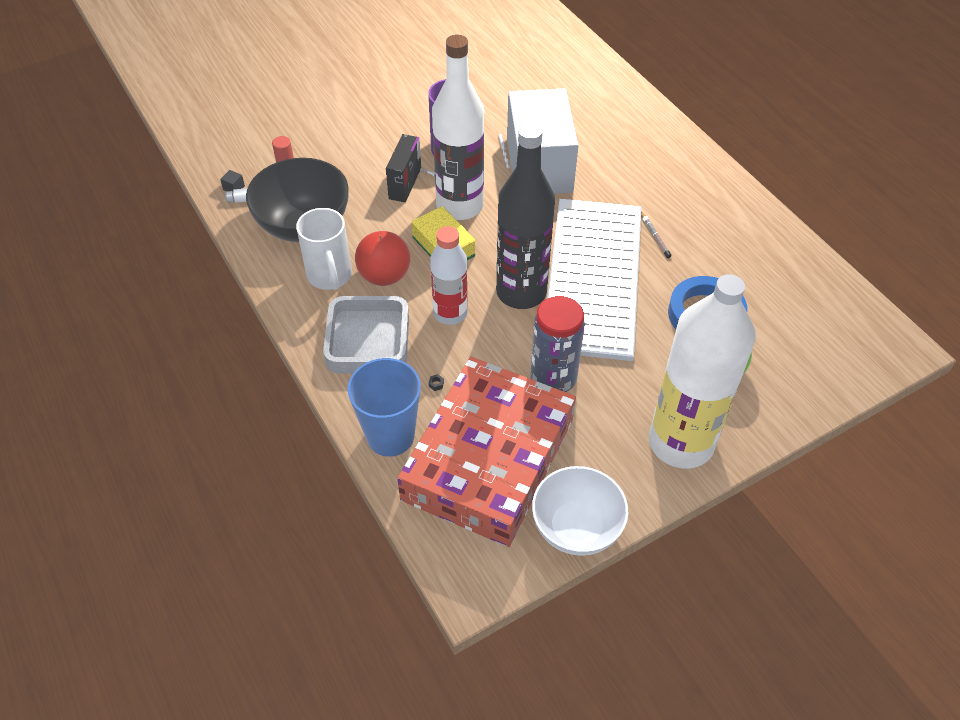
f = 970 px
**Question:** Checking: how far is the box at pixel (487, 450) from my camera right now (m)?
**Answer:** 1.21 metres.

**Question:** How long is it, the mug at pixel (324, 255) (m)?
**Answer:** 0.13 metres.

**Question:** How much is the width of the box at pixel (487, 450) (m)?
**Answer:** 0.16 metres.

